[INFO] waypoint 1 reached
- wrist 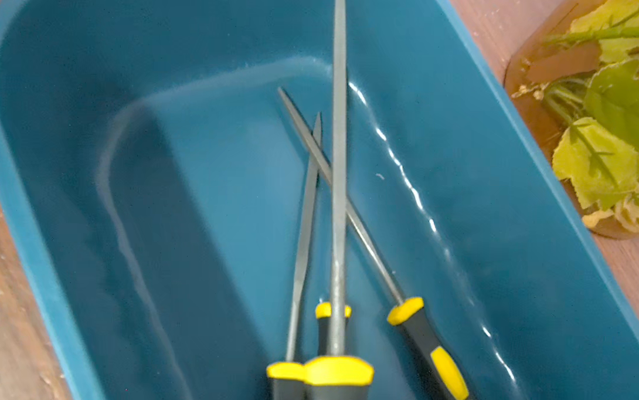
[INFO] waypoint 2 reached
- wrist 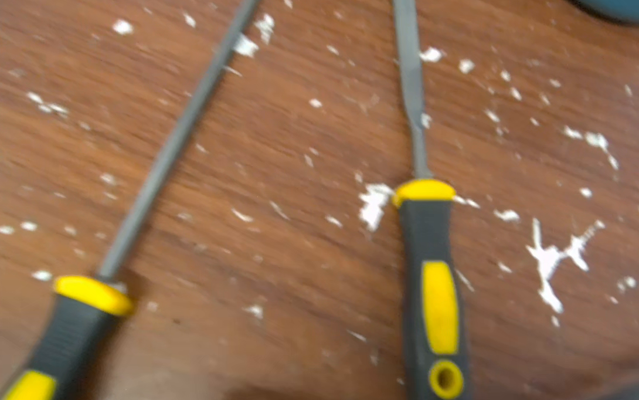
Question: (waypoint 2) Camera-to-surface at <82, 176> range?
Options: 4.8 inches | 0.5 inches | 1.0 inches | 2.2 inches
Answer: 4.8 inches

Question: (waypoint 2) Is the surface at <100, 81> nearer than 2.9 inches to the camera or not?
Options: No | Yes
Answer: No

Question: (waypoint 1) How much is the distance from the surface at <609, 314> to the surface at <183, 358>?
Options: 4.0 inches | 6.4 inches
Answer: 6.4 inches

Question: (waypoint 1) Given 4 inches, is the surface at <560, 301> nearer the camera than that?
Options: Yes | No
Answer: No

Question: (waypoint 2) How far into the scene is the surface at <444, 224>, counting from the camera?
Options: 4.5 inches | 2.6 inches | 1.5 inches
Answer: 4.5 inches

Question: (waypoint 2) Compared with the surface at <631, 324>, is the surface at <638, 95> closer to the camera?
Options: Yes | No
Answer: No

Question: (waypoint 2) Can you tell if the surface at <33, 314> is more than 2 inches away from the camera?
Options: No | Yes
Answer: Yes

